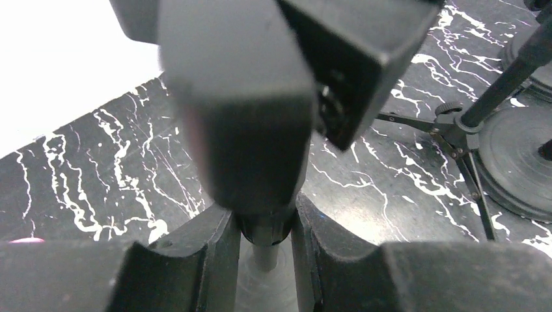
Operator: Find the difference in distance from the camera, point (17, 56) versus point (443, 191).
Robot: My estimate is 5.9 cm.
Operator: Relative to the camera, is point (409, 118) farther off than point (158, 136)?
Robot: Nope.
Operator: Give me the range from the camera to point (333, 18).
Robot: Looks like 4.7 cm.
Operator: camera to point (172, 123) distance pls
Robot: It's 31.5 cm away.
Operator: Estimate, in the real 3D scene, the distance from point (17, 56) to point (172, 123).
Robot: They're about 19.6 cm apart.
